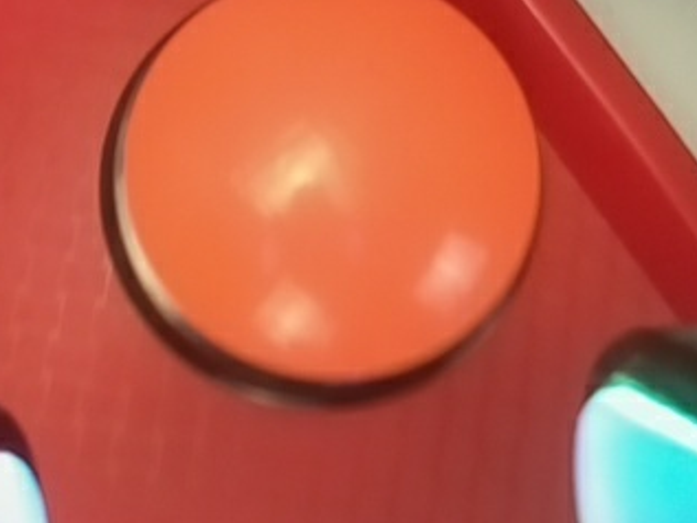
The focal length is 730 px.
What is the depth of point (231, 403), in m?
0.151
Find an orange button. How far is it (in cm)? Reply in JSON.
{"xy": [328, 174], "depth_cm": 12.0}
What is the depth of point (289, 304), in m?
0.119
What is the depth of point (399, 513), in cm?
15.2
